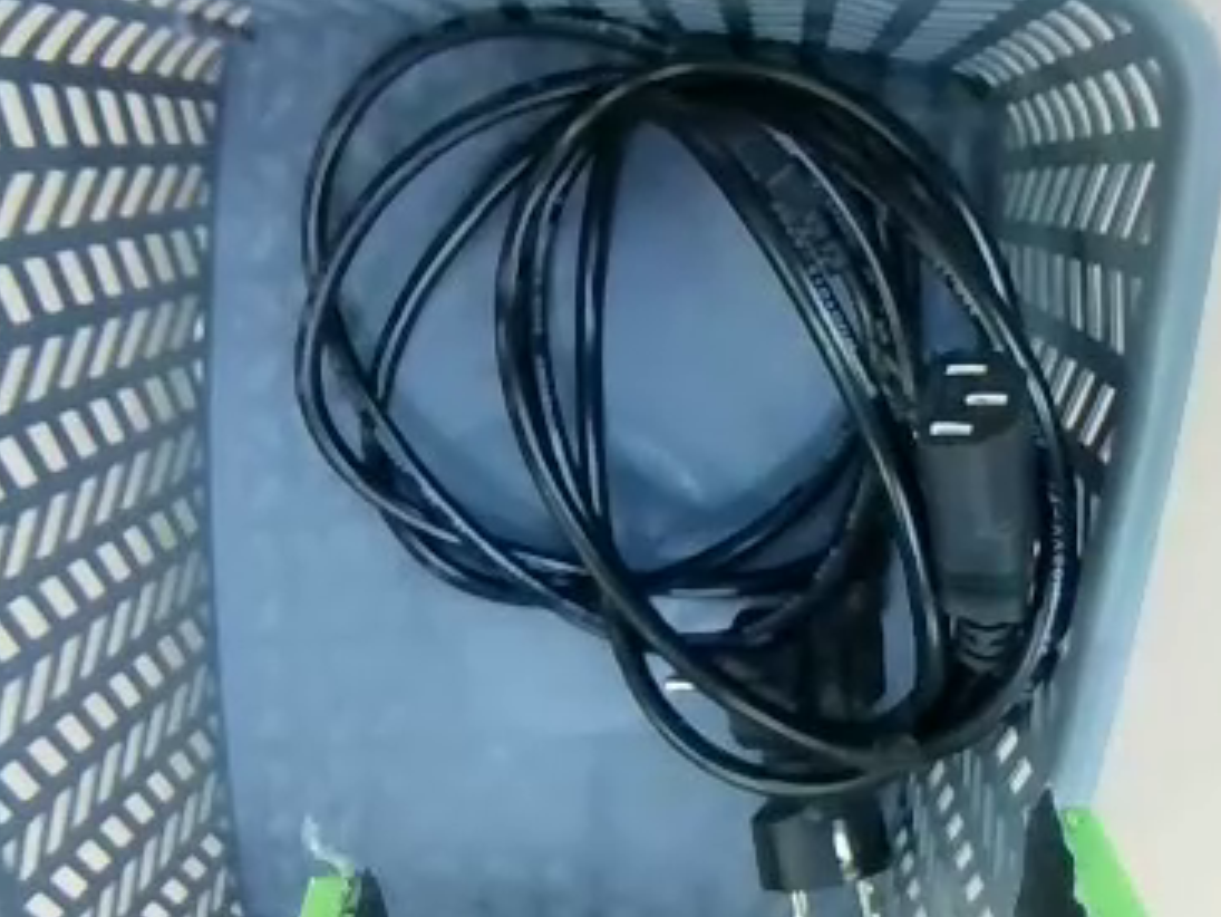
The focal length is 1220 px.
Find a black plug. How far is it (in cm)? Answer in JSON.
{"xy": [807, 841], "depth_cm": 31.0}
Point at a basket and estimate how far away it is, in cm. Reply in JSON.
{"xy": [205, 681], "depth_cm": 33.0}
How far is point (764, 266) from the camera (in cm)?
29.3
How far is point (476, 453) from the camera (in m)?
0.313
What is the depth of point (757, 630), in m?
0.313
